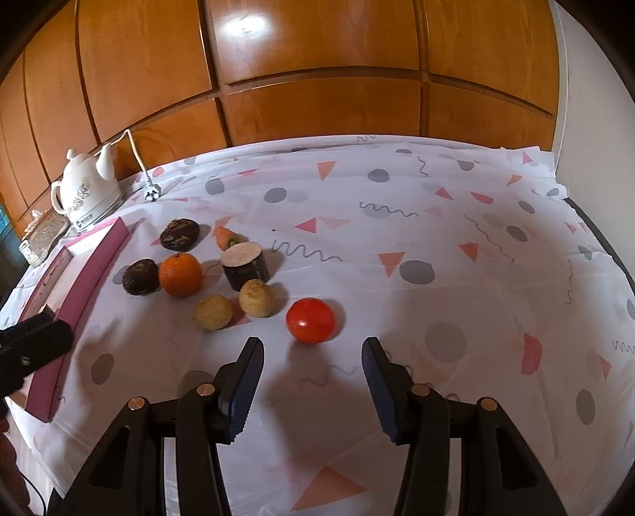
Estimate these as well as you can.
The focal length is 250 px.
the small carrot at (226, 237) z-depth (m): 0.223
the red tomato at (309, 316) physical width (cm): 3.0
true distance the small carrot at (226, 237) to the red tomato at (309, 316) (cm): 12.8
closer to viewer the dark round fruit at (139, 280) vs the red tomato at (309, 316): red tomato
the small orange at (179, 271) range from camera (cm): 17.6
